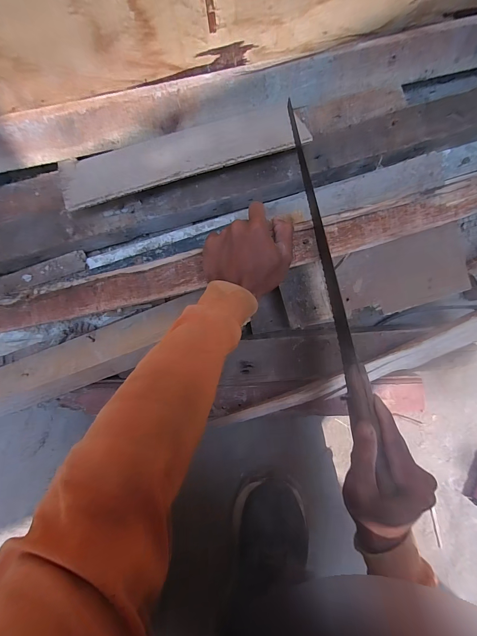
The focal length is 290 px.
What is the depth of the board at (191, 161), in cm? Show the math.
Edges: (61, 190), (290, 124)
Physical size ≈ 33.0 cm
Size in the image = √((290 - 61)² + (190 - 124)²) = 238 px
Distance from the camera = focal length · physical size / size in the image = 290 · 33.0 / 238 = 40.2 cm
